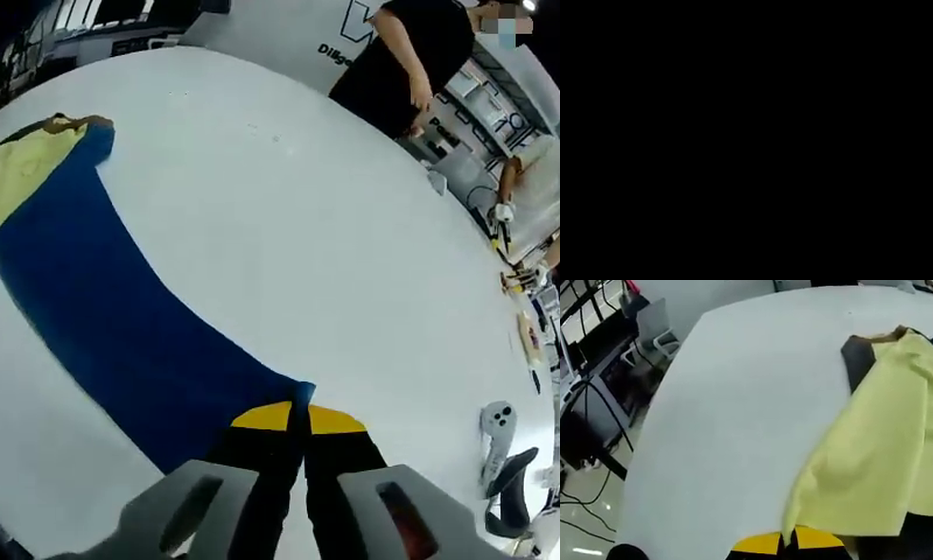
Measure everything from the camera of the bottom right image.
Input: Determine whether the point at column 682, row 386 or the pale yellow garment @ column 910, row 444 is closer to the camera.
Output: pale yellow garment @ column 910, row 444
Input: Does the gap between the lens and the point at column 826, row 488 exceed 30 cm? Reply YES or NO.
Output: NO.
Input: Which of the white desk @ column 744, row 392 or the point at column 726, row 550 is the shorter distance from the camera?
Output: point at column 726, row 550
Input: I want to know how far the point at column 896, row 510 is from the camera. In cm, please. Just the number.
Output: 10.2
